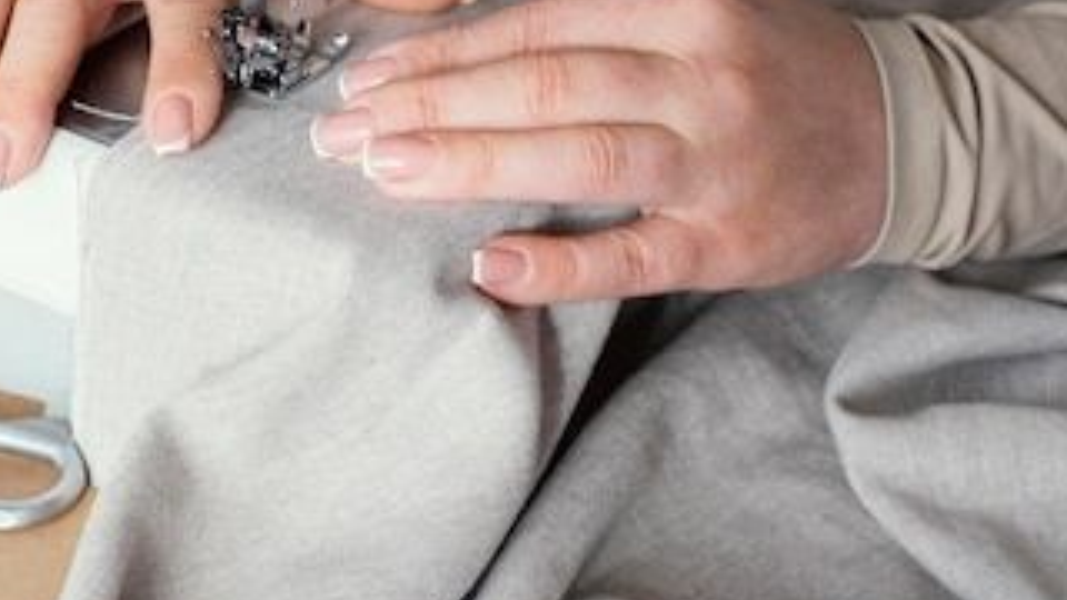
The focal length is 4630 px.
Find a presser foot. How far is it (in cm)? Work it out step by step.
Position in the image: (271, 51)
Opposite edges: (215, 45), (341, 58)
Span in the image = √((341 − 215)² + (58 − 45)²) = 127 px
Real span ≈ 3.2 cm
Distance = focal length × real span ÷ span in the image = 4630 × 3.2 ÷ 127 = 116.7 cm
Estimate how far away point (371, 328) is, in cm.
110.7
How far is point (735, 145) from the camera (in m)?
1.126
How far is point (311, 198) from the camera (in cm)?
112.3
